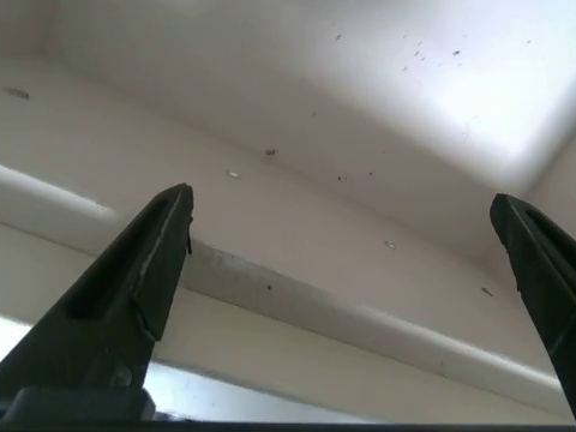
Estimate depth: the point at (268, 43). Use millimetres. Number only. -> 233
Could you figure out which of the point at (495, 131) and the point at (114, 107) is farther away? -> point at (495, 131)
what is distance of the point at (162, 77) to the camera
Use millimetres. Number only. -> 235
